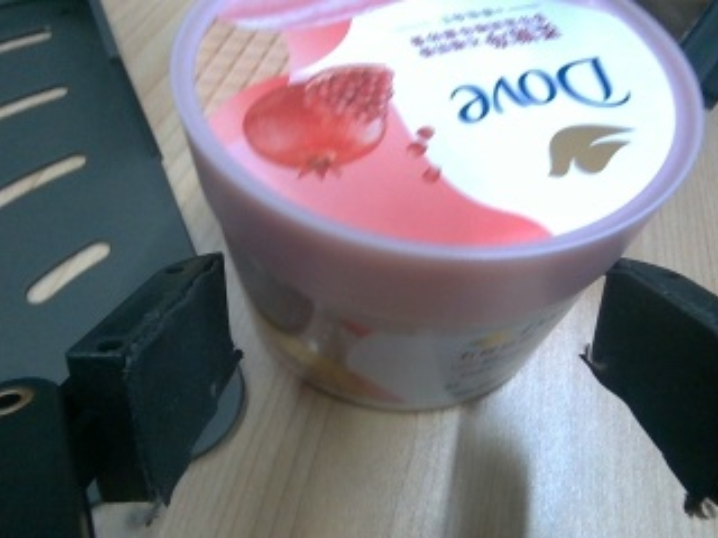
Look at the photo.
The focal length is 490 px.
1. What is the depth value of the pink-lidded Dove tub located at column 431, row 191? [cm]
7.3 cm
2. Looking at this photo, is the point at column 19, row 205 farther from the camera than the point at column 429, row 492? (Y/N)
Y
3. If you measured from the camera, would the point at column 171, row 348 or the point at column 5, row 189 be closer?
The point at column 171, row 348
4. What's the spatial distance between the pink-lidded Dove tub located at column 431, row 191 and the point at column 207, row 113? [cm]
4.0 cm
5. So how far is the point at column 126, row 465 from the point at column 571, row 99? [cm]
9.3 cm
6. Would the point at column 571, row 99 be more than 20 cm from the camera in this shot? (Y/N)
N
